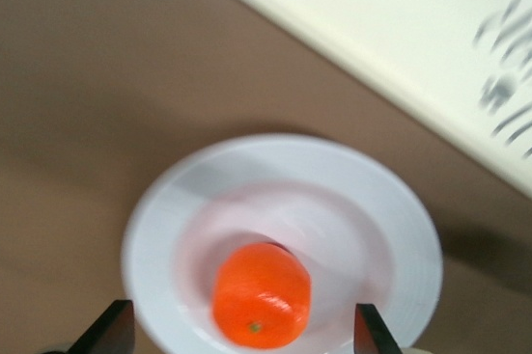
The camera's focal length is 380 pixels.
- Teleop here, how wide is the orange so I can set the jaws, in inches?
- 2.5 inches wide.
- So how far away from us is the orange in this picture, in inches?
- Looks like 9.3 inches.
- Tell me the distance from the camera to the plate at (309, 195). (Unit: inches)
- 10.2 inches.
